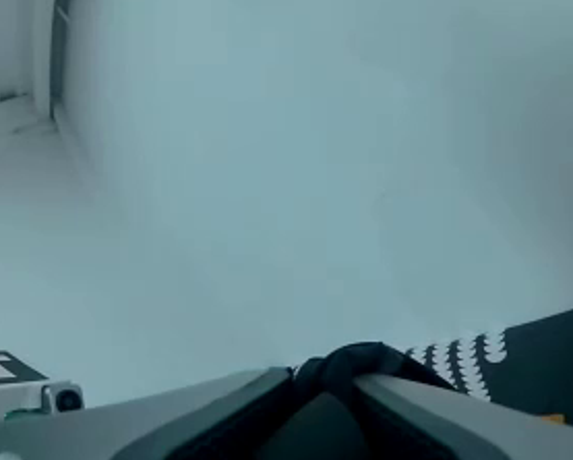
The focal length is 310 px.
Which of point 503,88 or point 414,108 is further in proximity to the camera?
point 414,108

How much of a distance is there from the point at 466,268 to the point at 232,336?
1.182 meters

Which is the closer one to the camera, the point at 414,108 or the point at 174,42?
the point at 414,108

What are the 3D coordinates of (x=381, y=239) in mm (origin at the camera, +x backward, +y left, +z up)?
(-752, -235, -24)

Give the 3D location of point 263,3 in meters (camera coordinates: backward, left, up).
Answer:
(-0.708, 0.070, 0.586)

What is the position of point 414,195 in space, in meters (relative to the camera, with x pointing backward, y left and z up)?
(-0.650, -0.281, 0.075)

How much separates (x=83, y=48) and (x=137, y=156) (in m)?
0.837

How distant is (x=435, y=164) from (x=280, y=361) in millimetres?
1057

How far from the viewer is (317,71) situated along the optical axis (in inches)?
27.17

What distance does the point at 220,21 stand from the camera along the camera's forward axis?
82.7 cm

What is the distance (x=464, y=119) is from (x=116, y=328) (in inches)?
84.27

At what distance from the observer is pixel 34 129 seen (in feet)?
7.095

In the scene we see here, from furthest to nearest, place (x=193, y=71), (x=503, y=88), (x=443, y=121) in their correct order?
(x=193, y=71) → (x=443, y=121) → (x=503, y=88)

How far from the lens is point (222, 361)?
173.0cm

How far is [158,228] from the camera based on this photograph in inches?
63.16

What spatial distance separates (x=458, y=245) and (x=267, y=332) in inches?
34.90

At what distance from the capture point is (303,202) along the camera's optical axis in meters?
0.881

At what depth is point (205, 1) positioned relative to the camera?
833 millimetres

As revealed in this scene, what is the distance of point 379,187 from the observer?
2.307ft

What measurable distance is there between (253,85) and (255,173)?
26.0cm

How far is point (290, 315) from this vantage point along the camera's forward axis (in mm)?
1125

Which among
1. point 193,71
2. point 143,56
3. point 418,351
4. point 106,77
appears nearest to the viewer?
point 418,351

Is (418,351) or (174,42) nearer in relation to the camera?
(418,351)
